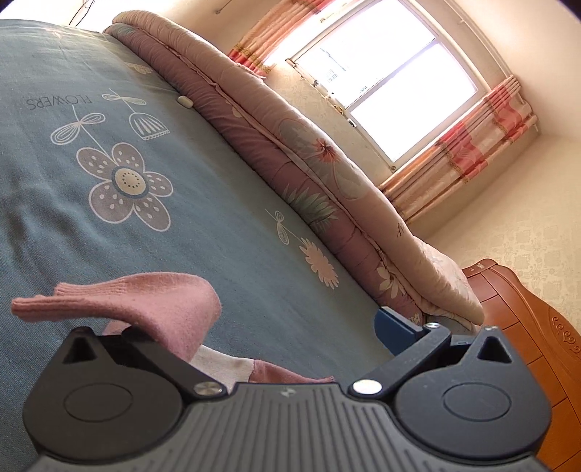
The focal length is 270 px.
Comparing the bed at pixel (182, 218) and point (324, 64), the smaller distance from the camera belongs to the bed at pixel (182, 218).
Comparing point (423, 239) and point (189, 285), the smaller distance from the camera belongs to point (189, 285).
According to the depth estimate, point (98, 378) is 5.4 centimetres from the camera.
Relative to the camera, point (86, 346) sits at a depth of 7.2 centimetres.
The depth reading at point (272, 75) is 200.6 centimetres.
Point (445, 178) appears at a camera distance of 205.3 centimetres.
